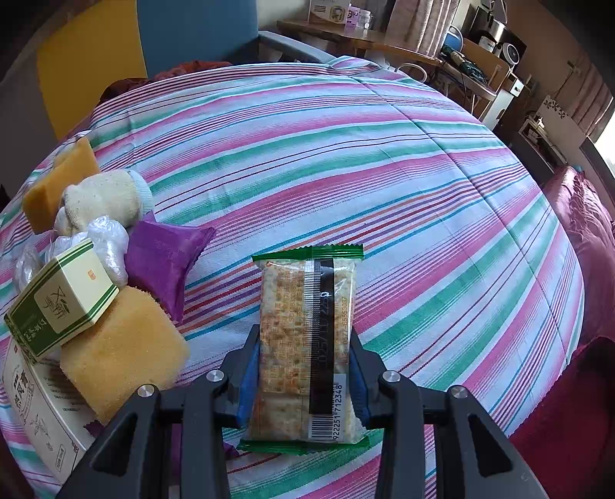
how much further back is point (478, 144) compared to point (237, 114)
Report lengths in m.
0.049
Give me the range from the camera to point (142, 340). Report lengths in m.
0.074
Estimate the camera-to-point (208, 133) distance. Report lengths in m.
0.194
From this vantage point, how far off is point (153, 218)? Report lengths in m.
0.131
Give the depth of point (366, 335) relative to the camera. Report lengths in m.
0.129
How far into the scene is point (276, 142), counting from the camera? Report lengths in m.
0.194
